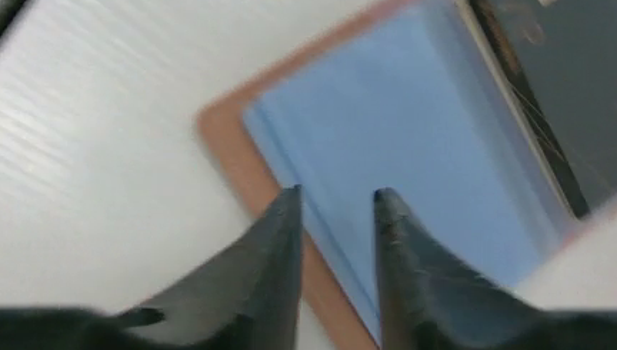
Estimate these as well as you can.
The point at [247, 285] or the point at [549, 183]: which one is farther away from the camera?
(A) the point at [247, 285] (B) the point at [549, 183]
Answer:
(B) the point at [549, 183]
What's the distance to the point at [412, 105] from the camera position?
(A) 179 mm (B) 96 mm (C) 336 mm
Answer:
(A) 179 mm
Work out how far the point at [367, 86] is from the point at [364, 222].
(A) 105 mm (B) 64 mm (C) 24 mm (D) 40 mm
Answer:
(D) 40 mm
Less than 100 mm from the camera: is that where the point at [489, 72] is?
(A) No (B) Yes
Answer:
(A) No
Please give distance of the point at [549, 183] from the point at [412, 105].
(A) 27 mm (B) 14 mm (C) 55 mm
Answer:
(C) 55 mm
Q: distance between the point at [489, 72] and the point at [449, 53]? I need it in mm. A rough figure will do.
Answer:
15 mm
